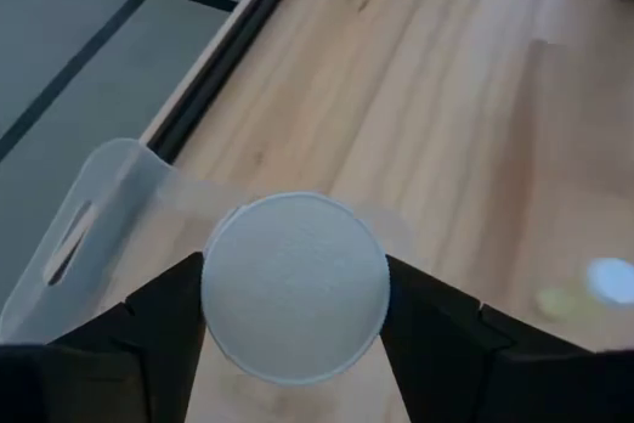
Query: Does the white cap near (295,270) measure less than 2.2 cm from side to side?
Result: no
